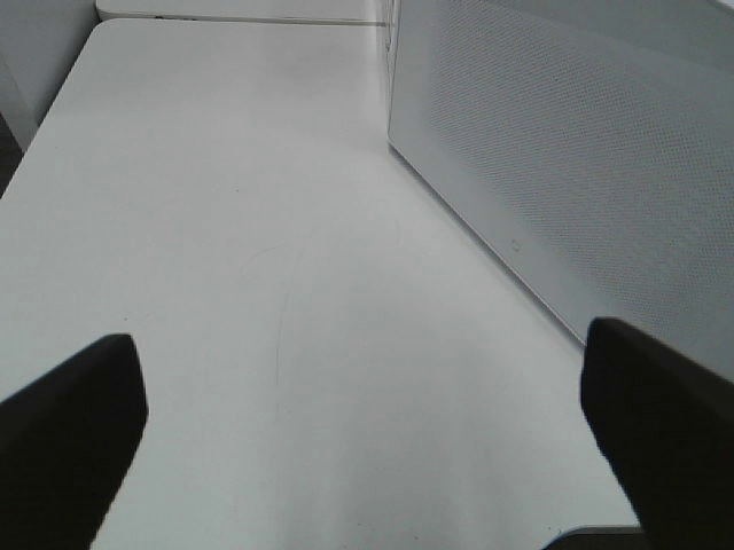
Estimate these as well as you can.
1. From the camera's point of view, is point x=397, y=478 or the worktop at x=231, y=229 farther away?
the worktop at x=231, y=229
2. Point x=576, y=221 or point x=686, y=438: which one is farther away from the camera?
point x=576, y=221
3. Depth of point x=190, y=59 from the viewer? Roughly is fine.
63 cm
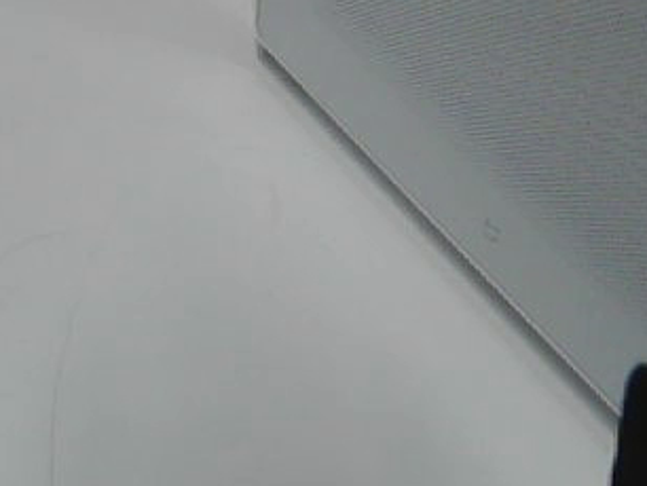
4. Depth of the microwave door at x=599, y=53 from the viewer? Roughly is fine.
35 cm
